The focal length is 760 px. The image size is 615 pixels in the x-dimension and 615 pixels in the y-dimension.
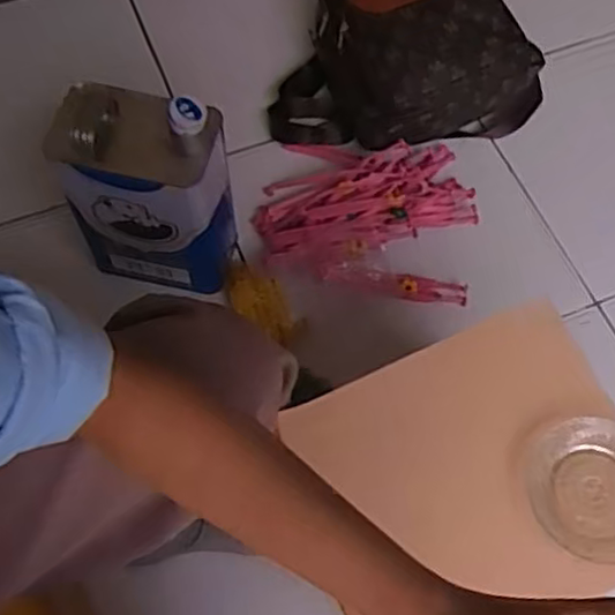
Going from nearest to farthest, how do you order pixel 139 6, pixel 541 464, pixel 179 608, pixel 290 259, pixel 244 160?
pixel 541 464 < pixel 179 608 < pixel 290 259 < pixel 244 160 < pixel 139 6

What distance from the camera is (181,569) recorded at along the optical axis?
0.785m

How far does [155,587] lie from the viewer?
0.782 meters

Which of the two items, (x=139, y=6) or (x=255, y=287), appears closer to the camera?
(x=255, y=287)

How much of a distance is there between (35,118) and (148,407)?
1047 millimetres

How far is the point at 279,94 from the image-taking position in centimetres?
106.0

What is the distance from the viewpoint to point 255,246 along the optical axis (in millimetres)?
965

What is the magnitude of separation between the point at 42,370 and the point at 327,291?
60.0cm

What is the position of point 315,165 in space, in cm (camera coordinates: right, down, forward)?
(1.1, -18.6, 99.5)

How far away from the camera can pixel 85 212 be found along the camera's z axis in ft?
2.733

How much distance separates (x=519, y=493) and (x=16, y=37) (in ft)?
3.362

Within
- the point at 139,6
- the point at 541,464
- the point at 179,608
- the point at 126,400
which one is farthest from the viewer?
the point at 139,6

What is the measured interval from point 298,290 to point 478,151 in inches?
12.92

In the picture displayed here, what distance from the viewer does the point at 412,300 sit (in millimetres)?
929

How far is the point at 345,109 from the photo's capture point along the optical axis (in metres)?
1.008

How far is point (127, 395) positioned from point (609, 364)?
732 millimetres

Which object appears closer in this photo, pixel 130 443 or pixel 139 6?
pixel 130 443

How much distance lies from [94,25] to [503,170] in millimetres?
660

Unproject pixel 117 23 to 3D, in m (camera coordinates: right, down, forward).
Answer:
(-0.293, -0.437, 1.173)

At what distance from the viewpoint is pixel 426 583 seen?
33.0 centimetres

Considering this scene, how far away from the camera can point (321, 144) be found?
1.019 metres

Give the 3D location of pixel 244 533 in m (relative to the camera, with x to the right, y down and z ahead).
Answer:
(-0.030, 0.109, 0.369)

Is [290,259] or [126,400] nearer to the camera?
[126,400]
